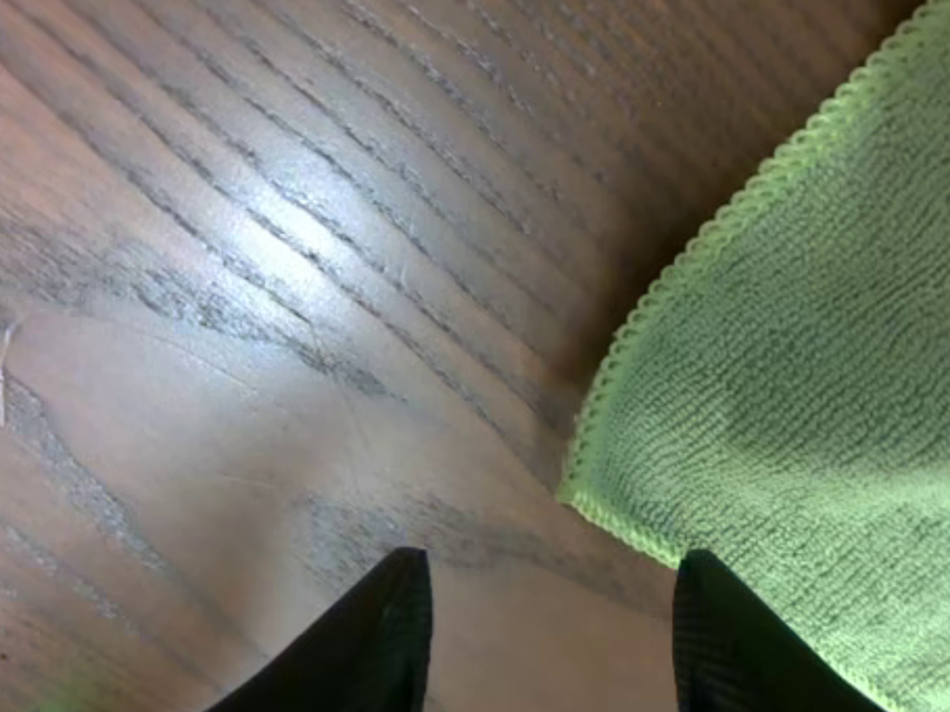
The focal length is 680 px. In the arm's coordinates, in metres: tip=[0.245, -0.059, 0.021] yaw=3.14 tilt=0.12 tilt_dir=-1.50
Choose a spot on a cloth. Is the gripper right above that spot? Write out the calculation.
Cloth: at (896, 412)
Going straight down, the gripper lands at: (542, 458)
Error right in the picture: about 0.062 m
Error up in the picture: about 0.012 m
Picture right, in the arm's axes = (cos(yaw), sin(yaw)) = (cos(3.14), sin(3.14)) = (-1.000, 0.002)
Picture up, in the arm's axes = (-sin(yaw), cos(yaw)) = (-0.002, -1.000)
Move = error right * picture right + error up * picture up = 0.062 * (-1.000, 0.002) + 0.012 * (-0.002, -1.000) = (-0.062, -0.012) m
Target = tip + move = (0.245, -0.059) + (-0.062, -0.012) = (0.183, -0.071) m
Length of the move = sqrt((-0.062)^2 + (-0.012)^2) = 0.063 m
Lined up (within 0.02 m)? 0.063 >= 0.02, so no
